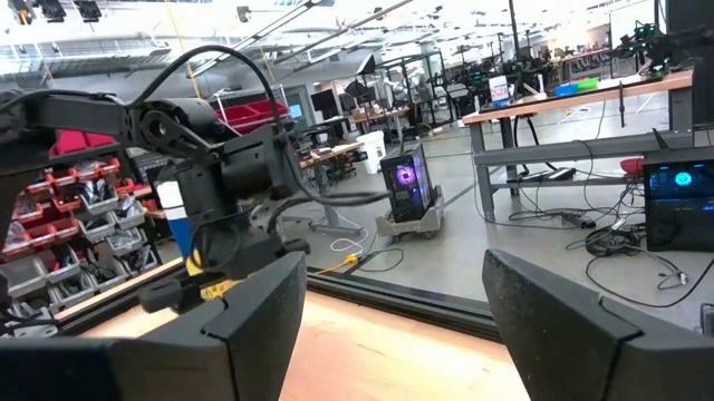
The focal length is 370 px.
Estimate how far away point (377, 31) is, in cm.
477.7
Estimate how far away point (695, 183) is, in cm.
171.2
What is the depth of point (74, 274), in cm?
185.9
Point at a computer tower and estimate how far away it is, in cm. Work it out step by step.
Location: (405, 170)
Opposite edges: (401, 155), (416, 220)
Span in pixels = sqrt((416 - 401)^2 + (220 - 155)^2) = 67 px
Physical span ≈ 47.9 cm
Distance from the camera = focal length * physical span / span in pixels = 370 * 47.9 / 67 = 264.5 cm
